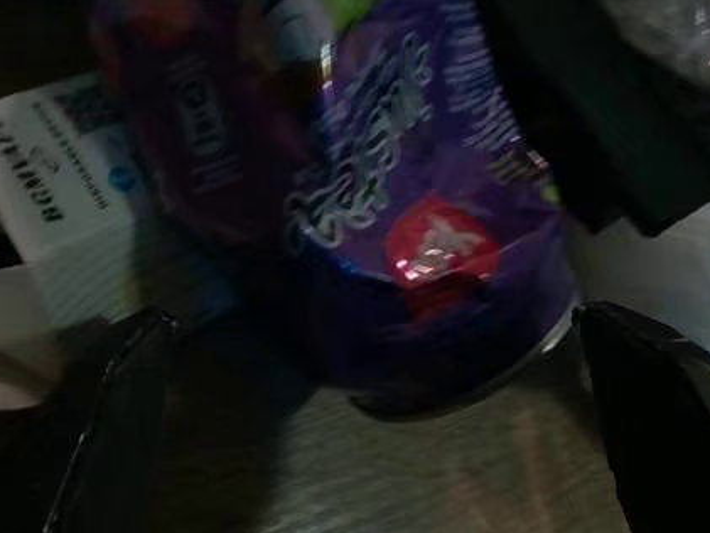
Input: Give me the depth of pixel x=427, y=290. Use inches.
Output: 4.0 in.
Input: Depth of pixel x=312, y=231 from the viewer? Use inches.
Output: 3.7 in.
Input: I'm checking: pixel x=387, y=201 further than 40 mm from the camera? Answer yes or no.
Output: Yes.
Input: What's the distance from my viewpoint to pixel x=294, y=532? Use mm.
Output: 131 mm.
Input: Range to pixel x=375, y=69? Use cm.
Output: 10.1 cm.
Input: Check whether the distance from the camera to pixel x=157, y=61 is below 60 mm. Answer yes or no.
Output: No.
